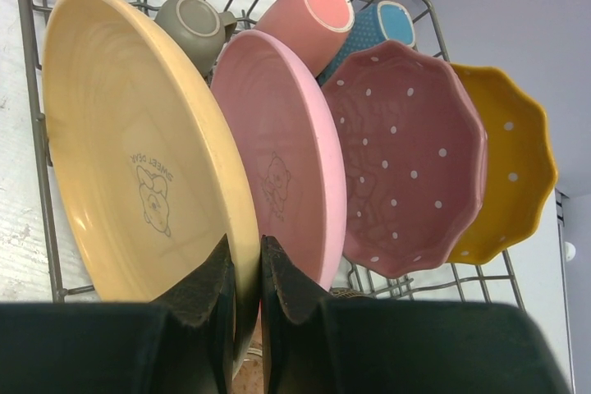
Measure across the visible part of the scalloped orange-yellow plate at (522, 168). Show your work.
Actual size ≈ 14.8 cm
Opposite edges: (502, 249), (505, 73)
Size in pixels = √((505 - 502)² + (249 - 73)²) = 176 px
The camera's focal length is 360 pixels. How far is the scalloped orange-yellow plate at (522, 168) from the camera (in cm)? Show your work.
Distance from the camera = focal length · actual size / size in pixels = 360 · 14.8 / 176 = 30.3 cm
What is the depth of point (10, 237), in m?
0.262
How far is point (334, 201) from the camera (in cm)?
16.7
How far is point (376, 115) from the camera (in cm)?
31.4
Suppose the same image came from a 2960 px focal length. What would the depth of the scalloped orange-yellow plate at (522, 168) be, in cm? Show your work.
Distance from the camera = focal length · actual size / size in pixels = 2960 · 14.8 / 176 = 248.9 cm
